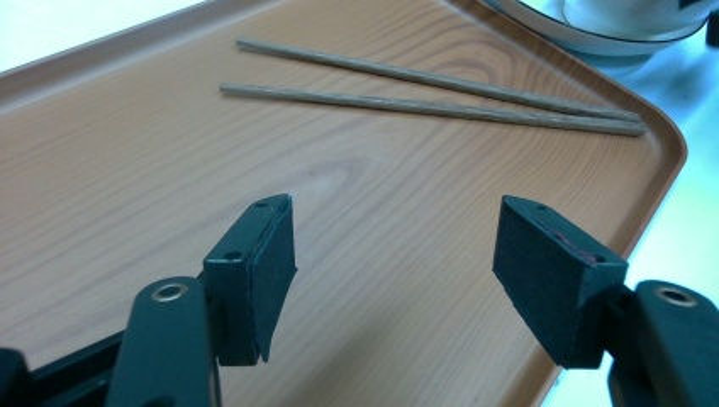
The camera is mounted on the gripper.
Please report the distance between the lens and the chopsticks located at (428, 80). Report lengths in centimeters. Answer in JSON. Answer: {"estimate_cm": 22.6}
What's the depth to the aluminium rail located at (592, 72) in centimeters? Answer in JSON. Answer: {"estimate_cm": null}
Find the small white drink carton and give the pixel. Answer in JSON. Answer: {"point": null}
